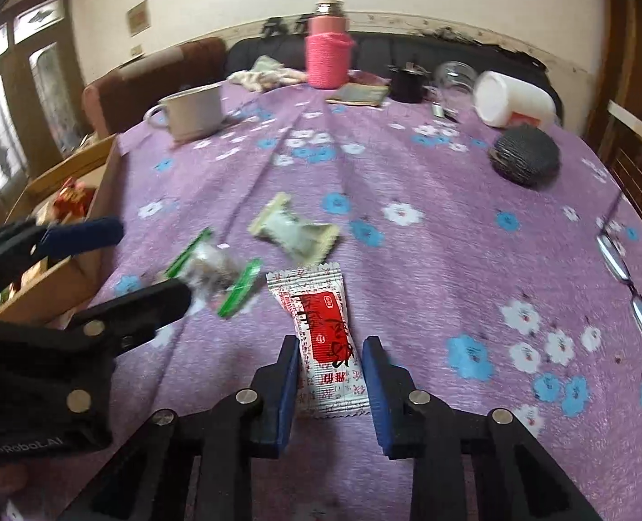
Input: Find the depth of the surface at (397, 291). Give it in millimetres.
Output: Approx. 147 millimetres
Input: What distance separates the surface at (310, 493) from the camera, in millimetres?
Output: Approx. 84 millimetres
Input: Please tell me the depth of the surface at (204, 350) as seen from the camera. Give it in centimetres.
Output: Approx. 13.0 centimetres
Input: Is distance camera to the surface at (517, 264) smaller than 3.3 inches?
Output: No
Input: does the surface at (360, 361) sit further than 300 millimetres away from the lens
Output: No
